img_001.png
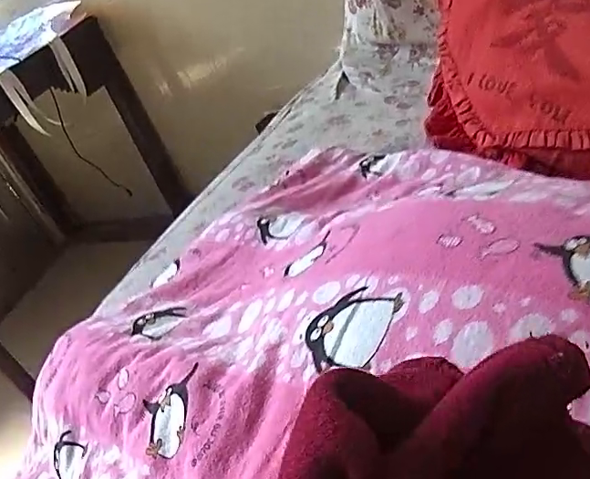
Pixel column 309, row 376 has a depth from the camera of 27.1 centimetres.
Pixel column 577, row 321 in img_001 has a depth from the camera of 21.8 centimetres.
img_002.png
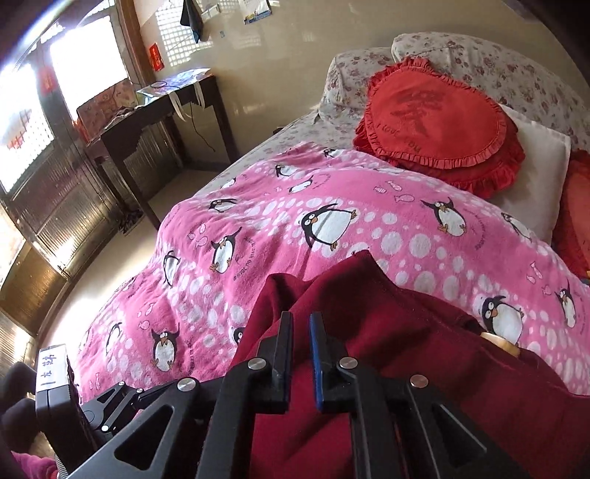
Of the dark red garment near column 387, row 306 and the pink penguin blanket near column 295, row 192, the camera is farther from the pink penguin blanket.
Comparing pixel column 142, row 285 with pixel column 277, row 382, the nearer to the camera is pixel column 277, row 382.
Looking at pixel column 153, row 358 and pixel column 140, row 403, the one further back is pixel column 153, row 358.
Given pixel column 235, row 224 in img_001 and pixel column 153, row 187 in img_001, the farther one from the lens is pixel column 153, row 187 in img_001.
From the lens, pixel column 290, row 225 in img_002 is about 23.8 centimetres away.
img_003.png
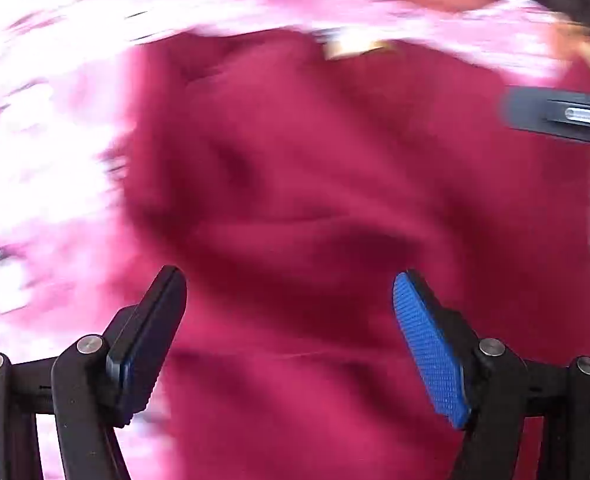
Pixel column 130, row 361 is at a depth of 7.4 centimetres.
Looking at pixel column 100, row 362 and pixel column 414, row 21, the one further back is pixel column 414, row 21.
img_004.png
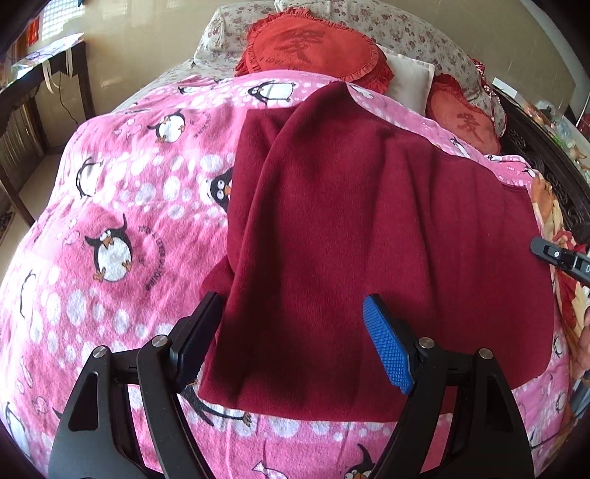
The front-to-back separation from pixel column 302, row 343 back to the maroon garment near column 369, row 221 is 2.9 centimetres.
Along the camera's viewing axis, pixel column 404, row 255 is 12.9 centimetres out.
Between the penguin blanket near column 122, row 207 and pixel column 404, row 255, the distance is 21.8 centimetres.
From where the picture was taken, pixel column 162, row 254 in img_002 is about 31.9 centimetres away.
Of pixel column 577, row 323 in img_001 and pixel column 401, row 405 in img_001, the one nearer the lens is pixel column 401, row 405 in img_001.
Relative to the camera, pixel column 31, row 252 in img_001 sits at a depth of 228.9 centimetres.
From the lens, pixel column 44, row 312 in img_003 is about 16.3 centimetres away.
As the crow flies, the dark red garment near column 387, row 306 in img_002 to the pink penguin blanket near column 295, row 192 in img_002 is 19.7 centimetres.
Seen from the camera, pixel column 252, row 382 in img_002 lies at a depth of 6.8 centimetres.
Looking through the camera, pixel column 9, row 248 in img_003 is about 17.1 centimetres away.
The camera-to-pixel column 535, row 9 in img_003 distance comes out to 44.3 centimetres.
